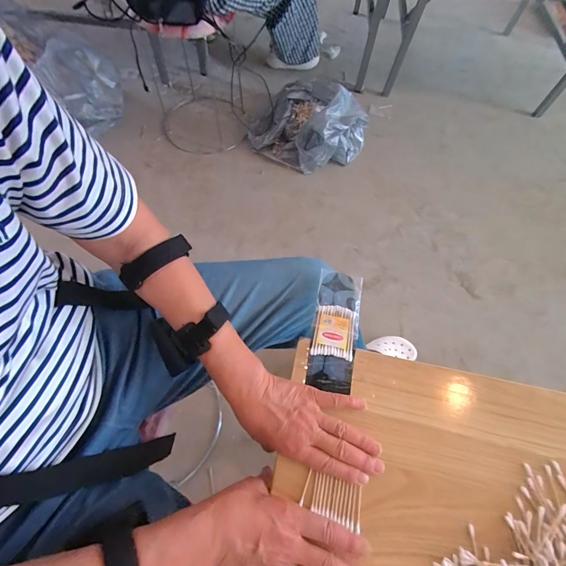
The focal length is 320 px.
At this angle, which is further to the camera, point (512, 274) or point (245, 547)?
point (512, 274)

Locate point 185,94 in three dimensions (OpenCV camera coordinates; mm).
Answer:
(-430, -831, 1394)

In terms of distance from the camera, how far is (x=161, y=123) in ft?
4.256

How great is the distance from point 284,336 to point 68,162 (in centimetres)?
36.9

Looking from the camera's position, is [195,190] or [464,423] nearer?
[464,423]

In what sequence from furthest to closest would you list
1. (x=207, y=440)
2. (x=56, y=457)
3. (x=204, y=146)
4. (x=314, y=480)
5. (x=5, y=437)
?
1. (x=204, y=146)
2. (x=207, y=440)
3. (x=314, y=480)
4. (x=56, y=457)
5. (x=5, y=437)

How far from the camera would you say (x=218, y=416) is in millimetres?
873

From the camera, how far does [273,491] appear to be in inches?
14.00

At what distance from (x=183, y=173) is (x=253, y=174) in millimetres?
283

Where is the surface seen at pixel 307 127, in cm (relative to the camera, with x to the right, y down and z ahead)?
(9.5, -59.8, 121.6)

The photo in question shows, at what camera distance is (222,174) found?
1.256 metres

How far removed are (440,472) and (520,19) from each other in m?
2.313

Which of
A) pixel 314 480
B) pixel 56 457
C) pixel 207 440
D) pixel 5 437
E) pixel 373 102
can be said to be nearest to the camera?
pixel 5 437

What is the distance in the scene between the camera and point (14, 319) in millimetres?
234

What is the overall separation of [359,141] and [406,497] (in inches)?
48.58

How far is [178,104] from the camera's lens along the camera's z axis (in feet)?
4.465

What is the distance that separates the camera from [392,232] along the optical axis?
1147mm

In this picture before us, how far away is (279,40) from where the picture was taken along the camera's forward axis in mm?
1220

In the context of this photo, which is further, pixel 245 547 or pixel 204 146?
pixel 204 146

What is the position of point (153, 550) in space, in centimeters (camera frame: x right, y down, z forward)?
(-10.7, 22.2, 26.2)

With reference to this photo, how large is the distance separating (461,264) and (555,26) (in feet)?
5.239

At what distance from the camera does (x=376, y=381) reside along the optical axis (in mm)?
417

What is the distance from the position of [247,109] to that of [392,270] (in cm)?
92.7
